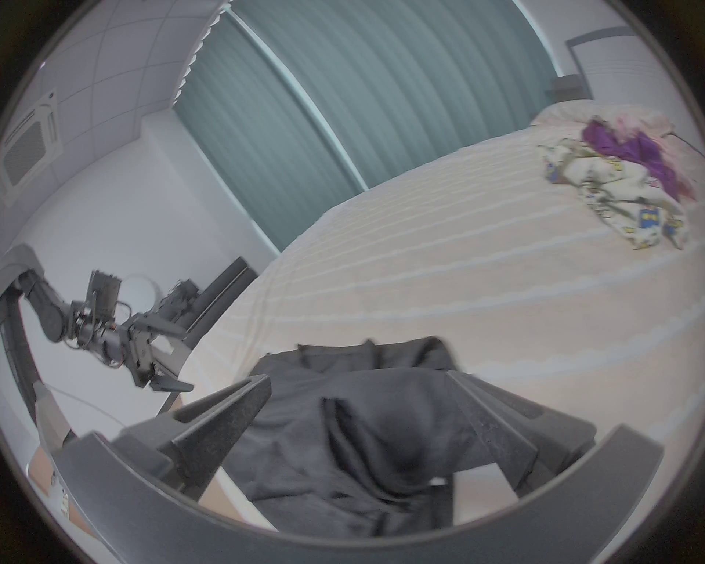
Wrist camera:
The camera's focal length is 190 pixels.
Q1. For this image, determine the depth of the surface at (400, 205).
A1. 0.581 metres

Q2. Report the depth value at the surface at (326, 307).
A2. 0.351 metres

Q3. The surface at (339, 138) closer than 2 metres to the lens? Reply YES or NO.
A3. YES

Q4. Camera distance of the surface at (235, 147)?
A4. 1.575 metres

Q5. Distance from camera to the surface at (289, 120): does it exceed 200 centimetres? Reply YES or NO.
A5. NO

